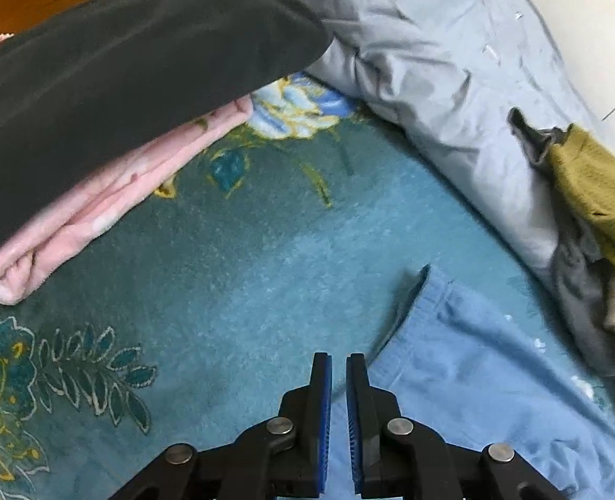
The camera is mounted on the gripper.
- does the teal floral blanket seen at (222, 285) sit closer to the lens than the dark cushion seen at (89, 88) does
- No.
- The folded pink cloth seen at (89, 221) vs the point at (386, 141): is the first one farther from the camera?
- No.
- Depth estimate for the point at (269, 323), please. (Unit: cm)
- Roughly 22.3 cm.
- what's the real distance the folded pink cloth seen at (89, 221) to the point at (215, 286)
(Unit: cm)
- Around 10.8 cm, point to point.
